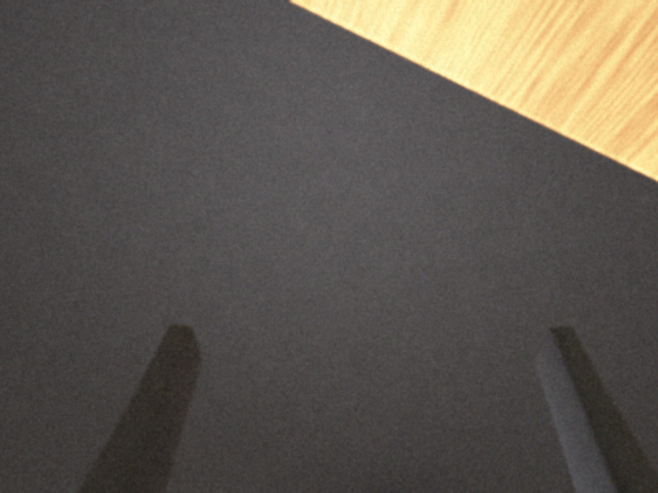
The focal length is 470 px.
At what distance from the camera does pixel (10, 315) appear (m)?
=> 1.359
At what distance from the camera does pixel (625, 175) appear (m)?
=> 0.923
At what distance from the camera does pixel (103, 318) appear (m)?
=> 1.340
At what distance from the camera does pixel (528, 289) appear (m)?
=> 1.153
At what distance from the camera does pixel (50, 325) appear (m)?
=> 1.376
